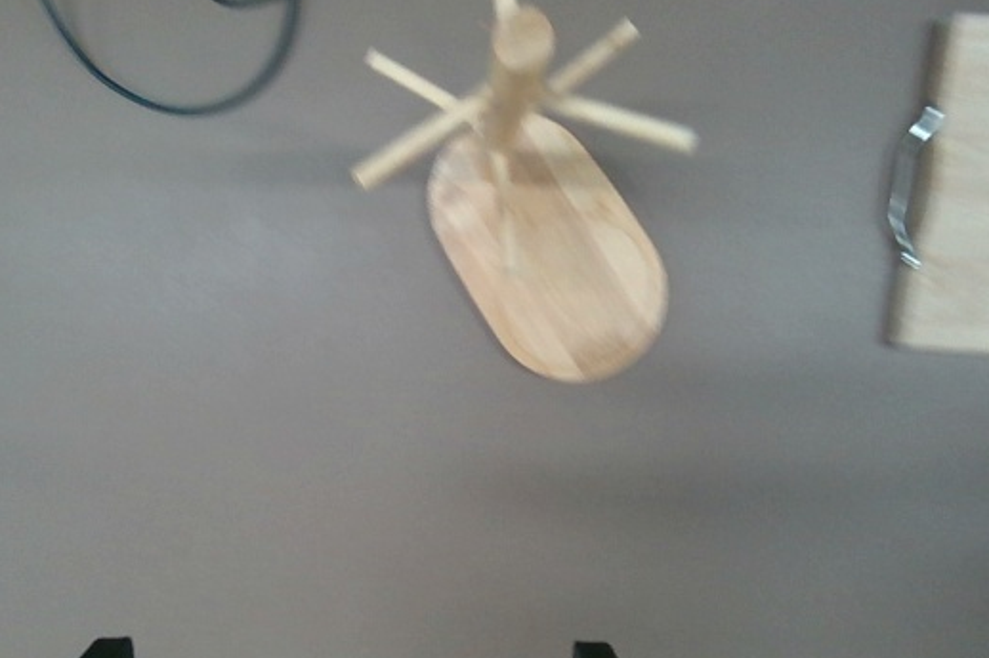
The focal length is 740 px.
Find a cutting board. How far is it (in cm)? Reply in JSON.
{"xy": [947, 300], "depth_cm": 55.3}
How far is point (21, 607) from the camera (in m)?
0.653
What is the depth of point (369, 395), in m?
0.608
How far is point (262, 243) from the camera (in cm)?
59.8
